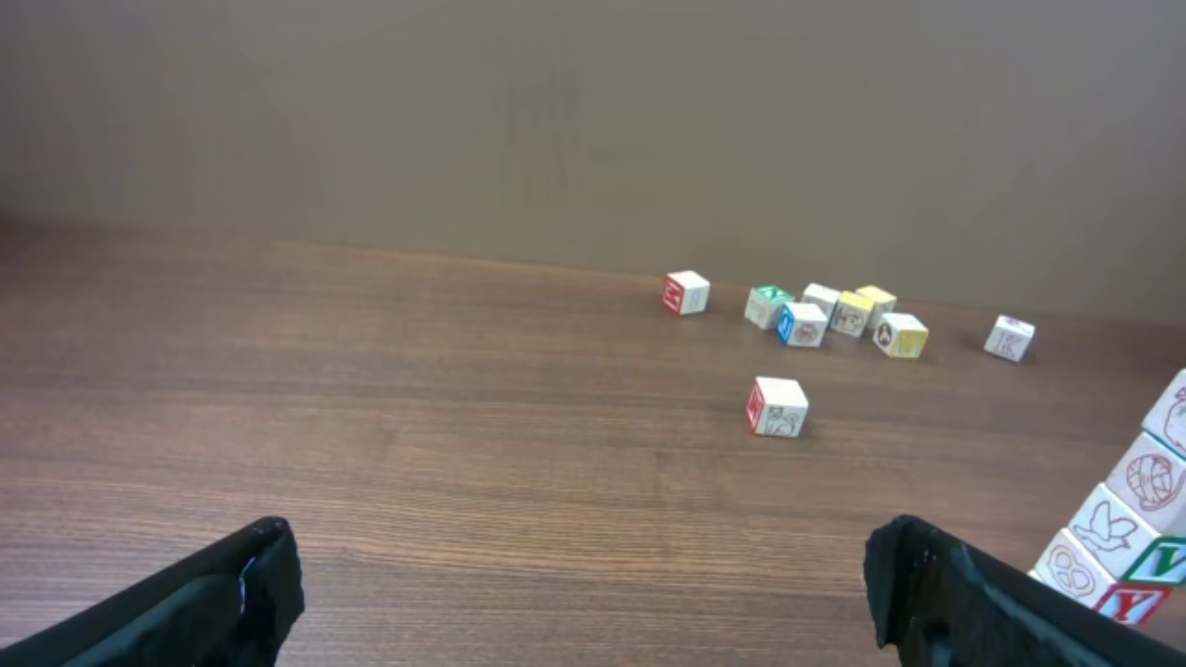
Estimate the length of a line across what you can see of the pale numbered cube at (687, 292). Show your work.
Actual size ~ 4.4 cm
Edge pixels: (662, 292), (708, 292)
Size in pixels = 708 - 662 = 46 px
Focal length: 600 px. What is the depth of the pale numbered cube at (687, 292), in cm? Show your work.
Depth = focal length * actual size / size in pixels = 600 * 4.4 / 46 = 57.4 cm
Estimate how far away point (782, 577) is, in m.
0.318
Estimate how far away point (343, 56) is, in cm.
53.0
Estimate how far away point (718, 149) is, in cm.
58.3
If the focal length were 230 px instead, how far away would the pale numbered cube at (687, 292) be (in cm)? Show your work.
Depth = focal length * actual size / size in pixels = 230 * 4.4 / 46 = 22.0 cm
